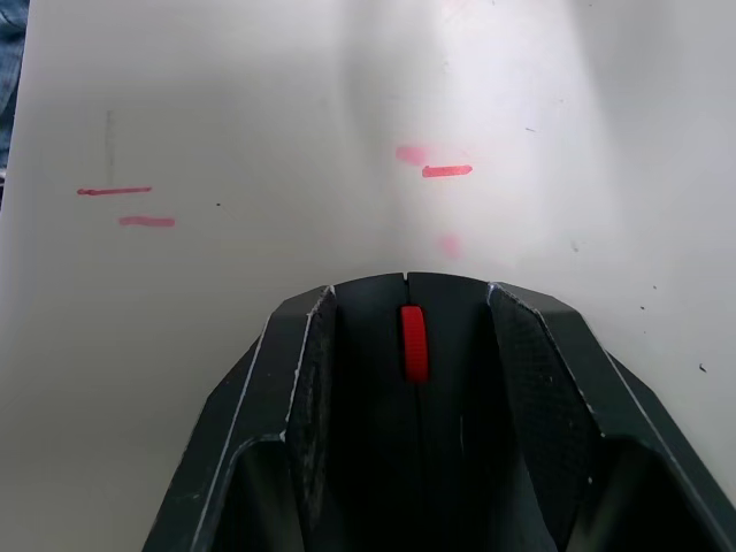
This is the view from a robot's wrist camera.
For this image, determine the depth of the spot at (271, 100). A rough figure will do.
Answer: 5 inches
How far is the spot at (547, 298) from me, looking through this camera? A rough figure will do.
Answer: 3 inches
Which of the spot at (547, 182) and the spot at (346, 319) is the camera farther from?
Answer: the spot at (547, 182)
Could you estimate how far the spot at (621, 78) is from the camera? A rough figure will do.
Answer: 5 inches
